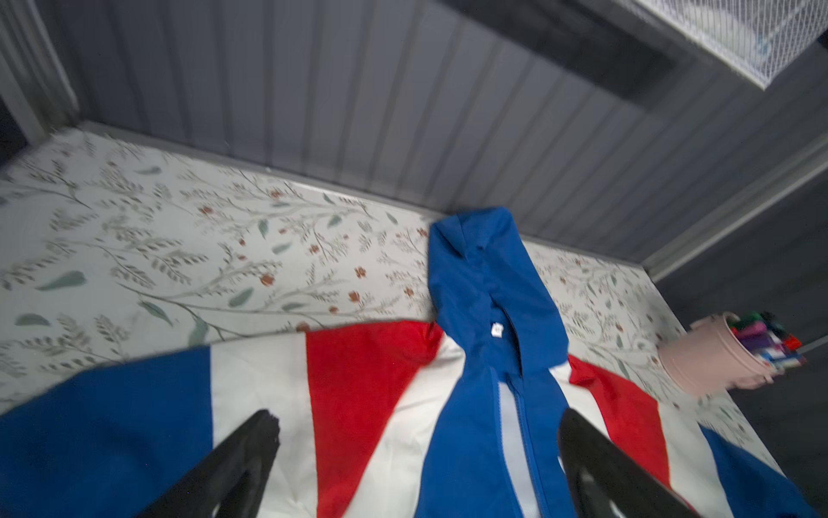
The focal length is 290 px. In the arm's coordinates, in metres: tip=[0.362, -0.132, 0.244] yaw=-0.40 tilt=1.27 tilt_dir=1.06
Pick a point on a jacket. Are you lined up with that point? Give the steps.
Jacket: pixel (483, 292)
Where the gripper would land if lowered vertically: (326, 508)
Error right in the picture: about 0.175 m
Error up in the picture: about 0.238 m
Picture right, in the arm's axes = (cos(yaw), sin(yaw)) = (cos(-0.40), sin(-0.40)) = (0.921, -0.389)
Picture up, in the arm's axes = (-sin(yaw), cos(yaw)) = (0.389, 0.921)
Move = error right * picture right + error up * picture up = 0.175 * (0.921, -0.389) + 0.238 * (0.389, 0.921) = (0.254, 0.151) m
New position = tip + move = (0.362, -0.132) + (0.254, 0.151) = (0.616, 0.019) m
Length of the move = sqrt(0.254^2 + 0.151^2) = 0.295 m
Lined up (within 0.02 m)? 0.295 >= 0.02, so no
